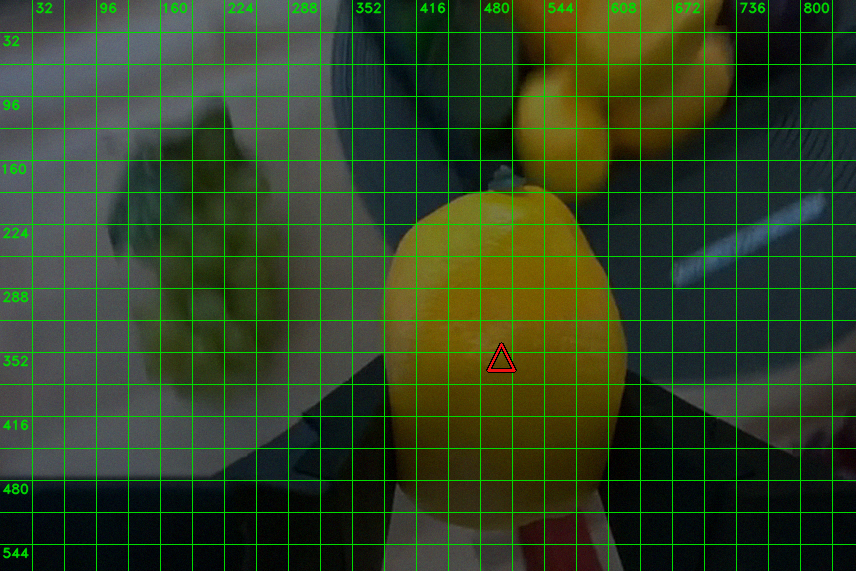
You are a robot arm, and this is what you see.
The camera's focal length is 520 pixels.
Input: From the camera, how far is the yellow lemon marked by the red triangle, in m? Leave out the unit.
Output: 0.079
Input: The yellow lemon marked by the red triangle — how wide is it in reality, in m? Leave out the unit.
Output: 0.040
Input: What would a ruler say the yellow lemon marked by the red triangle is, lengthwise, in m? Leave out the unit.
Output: 0.059
